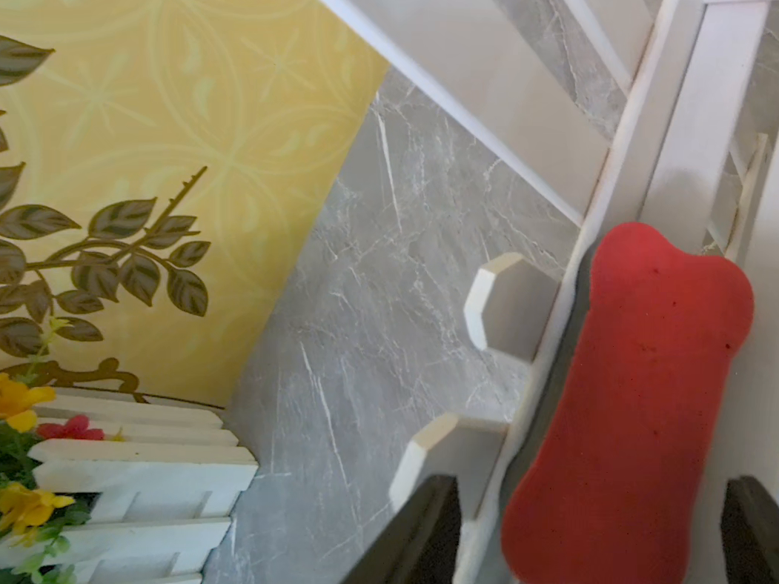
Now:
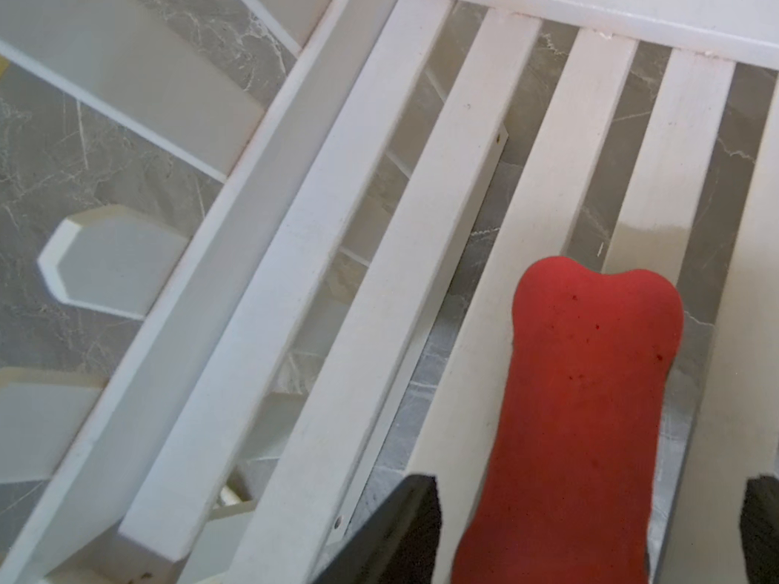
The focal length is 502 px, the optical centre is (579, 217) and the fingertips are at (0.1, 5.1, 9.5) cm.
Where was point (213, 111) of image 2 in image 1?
[576, 148]
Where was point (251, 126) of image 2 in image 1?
[601, 161]
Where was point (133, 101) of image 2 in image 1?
[526, 145]
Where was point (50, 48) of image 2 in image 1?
[482, 102]
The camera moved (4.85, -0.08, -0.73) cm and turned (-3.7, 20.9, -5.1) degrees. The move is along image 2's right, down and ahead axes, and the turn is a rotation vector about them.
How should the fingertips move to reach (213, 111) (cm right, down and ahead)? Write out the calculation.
Match in image 1: (576, 148)
Lens distortion: small
With the camera's turn undone = (576, 148) rotated by (3.7, -20.9, 5.1) degrees = (391, 100)
Shift in x = 391 − 213 = 178 px
Pixels from centre = 391 − 579 = -188 px
Depth = (focal length × move right − pixels from centre × move ahead) ÷ shift = (502 × 4.85 − (-188) × (-0.73)) ÷ 178 = (2434.7 − 137.24) ÷ 178 = 2297.46 ÷ 178 = 12.9 cm
Right of the camera ≈ -9.5 cm
Down from the camera ≈ -2.6 cm
Offset = (right, down, depth) − fingertips = (-9.5, -2.6, 12.9) − (0.1, 5.1, 9.5) = (-9.6, -7.7, 3.4) cm
Between the fingers? no
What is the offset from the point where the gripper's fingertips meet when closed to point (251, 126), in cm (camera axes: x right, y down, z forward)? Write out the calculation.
Match in image 1: (601, 161)
Lens distortion: small
With the camera's turn undone = (601, 161) rotated by (3.7, -20.9, 5.1) degrees = (418, 118)
Shift in x = 418 − 251 = 167 px
Pixels from centre = 418 − 579 = -161 px
Depth = (focal length × move right − pixels from centre × move ahead) ÷ shift = (502 × 4.85 − (-161) × (-0.73)) ÷ 167 = (2434.7 − 117.53) ÷ 167 = 2317.17 ÷ 167 = 13.9 cm
Right of the camera = (x − centre x) × depth ÷ focal length = (251 − 579) × 13.9 ÷ 502 = -9.1 cm
Down from the camera = (y − centre y) × depth ÷ focal length = (126 − 217) × 13.9 ÷ 502 = -2.5 cm
Offset = (right, down, depth) − fingertips = (-9.1, -2.5, 13.9) − (0.1, 5.1, 9.5) = (-9.2, -7.6, 4.4) cm
Between the fingers? no
